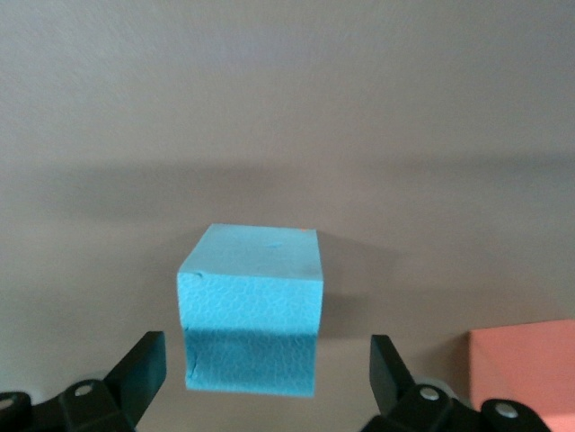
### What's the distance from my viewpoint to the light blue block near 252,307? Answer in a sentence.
In camera coordinates, the light blue block near 252,307 has a depth of 13.9 centimetres.

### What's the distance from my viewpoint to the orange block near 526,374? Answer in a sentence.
In camera coordinates, the orange block near 526,374 has a depth of 17.5 centimetres.

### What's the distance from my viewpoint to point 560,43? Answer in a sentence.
In camera coordinates, point 560,43 has a depth of 15.5 centimetres.

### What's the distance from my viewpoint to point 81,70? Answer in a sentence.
In camera coordinates, point 81,70 has a depth of 16.6 centimetres.

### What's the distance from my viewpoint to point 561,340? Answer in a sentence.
In camera coordinates, point 561,340 has a depth of 19.1 centimetres.

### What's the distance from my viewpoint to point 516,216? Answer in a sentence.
In camera coordinates, point 516,216 has a depth of 18.2 centimetres.

